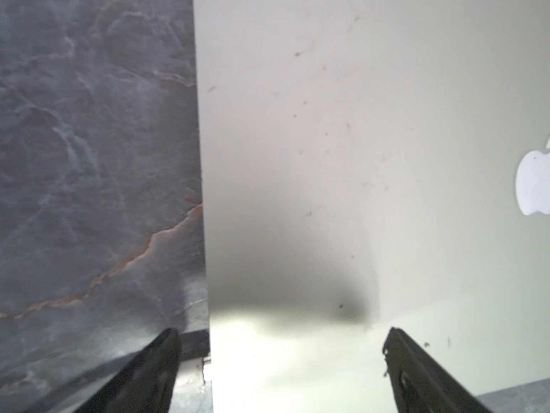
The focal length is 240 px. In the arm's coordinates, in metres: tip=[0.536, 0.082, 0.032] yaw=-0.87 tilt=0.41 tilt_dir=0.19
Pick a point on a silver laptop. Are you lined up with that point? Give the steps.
Silver laptop: pixel (381, 148)
Spot straight below the gripper: (275, 333)
Error right in the image ≈ 0.043 m
Error up in the image ≈ 0.074 m
Image right, in the arm's axes = (cos(yaw), sin(yaw)) = (cos(-0.87), sin(-0.87)) = (0.645, -0.764)
Image up, in the arm's axes = (-sin(yaw), cos(yaw)) = (0.764, 0.645)
Move = error right × image right + error up × image up = 0.043 × (0.645, -0.764) + 0.074 × (0.764, 0.645) = (0.084, 0.015) m
Target = tip + move = (0.536, 0.082) + (0.084, 0.015) = (0.620, 0.097) m
Length of the move = √(0.084² + 0.015²) = 0.085 m
Lined up (within 0.02 m)? 0.085 ≥ 0.02, so no
